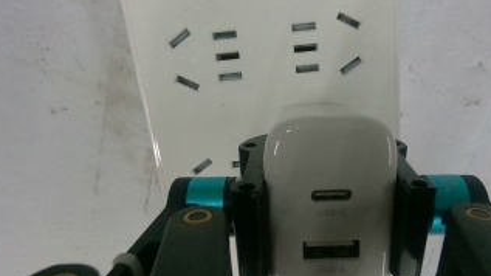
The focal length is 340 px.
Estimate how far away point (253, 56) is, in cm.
10.9
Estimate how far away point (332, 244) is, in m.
0.088
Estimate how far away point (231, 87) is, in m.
0.111
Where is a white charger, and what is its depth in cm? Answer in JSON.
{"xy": [330, 155], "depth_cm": 8.4}
